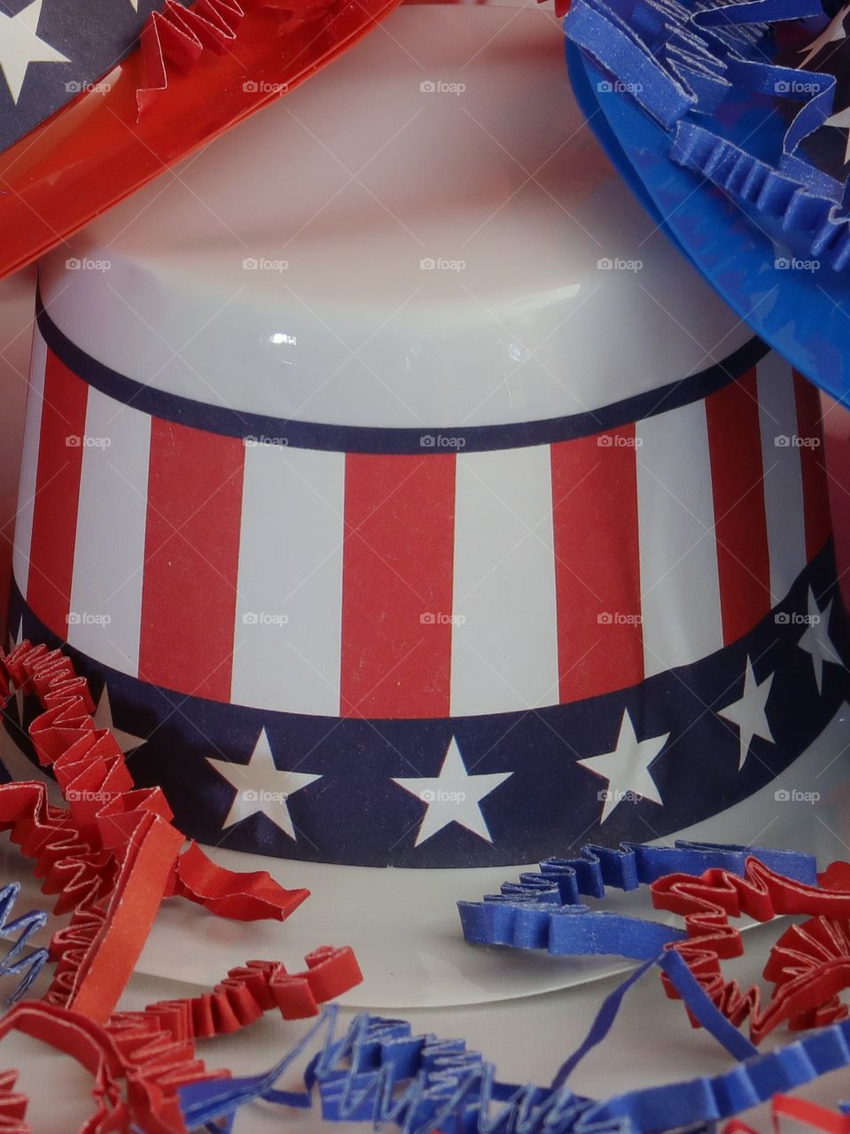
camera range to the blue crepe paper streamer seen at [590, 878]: 22 cm
